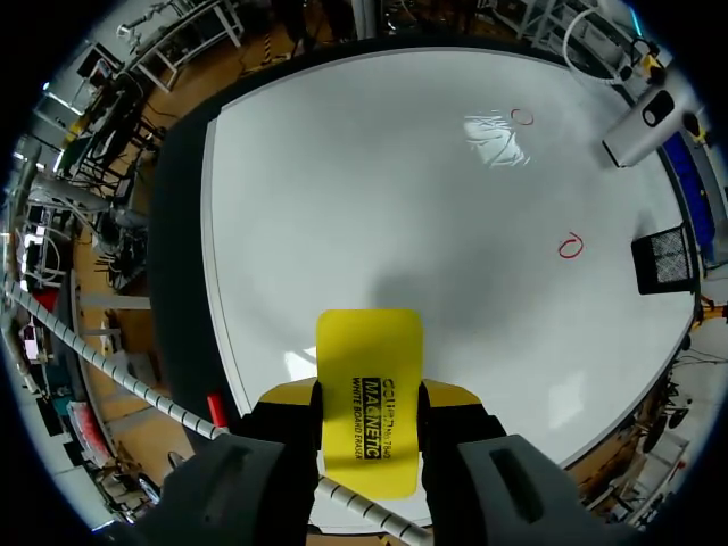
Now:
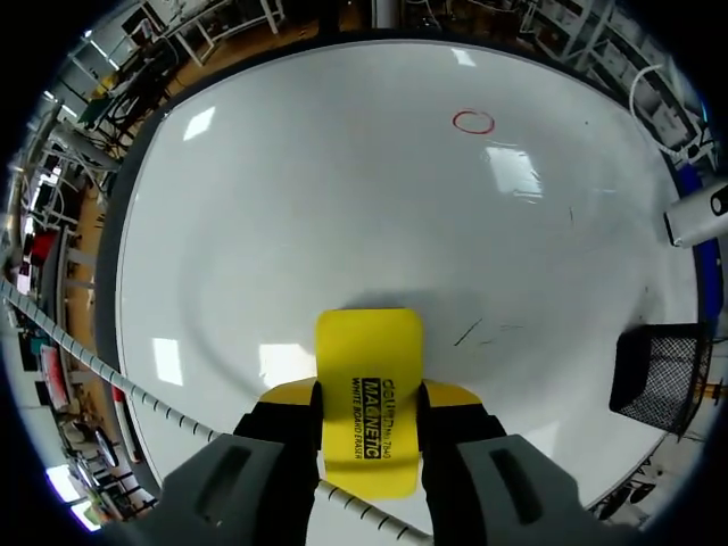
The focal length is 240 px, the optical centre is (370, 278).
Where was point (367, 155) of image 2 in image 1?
[476, 141]
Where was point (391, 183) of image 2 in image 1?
[498, 160]
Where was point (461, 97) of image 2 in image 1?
[507, 98]
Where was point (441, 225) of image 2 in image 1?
[531, 184]
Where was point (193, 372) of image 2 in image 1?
hidden
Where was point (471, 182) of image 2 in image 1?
[535, 157]
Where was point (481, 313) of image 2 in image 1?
[563, 232]
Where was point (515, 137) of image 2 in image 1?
[546, 125]
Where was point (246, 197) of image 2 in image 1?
[395, 171]
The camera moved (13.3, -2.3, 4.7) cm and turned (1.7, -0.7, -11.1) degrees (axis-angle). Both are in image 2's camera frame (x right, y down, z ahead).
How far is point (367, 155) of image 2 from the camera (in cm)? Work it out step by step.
Match in image 1: (476, 141)
Lens distortion: too large to triangulate
Depth ≈ 14.8 cm
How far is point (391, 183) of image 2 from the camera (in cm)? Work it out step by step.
Match in image 1: (498, 160)
Lens distortion: too large to triangulate
Depth ≈ 14.4 cm
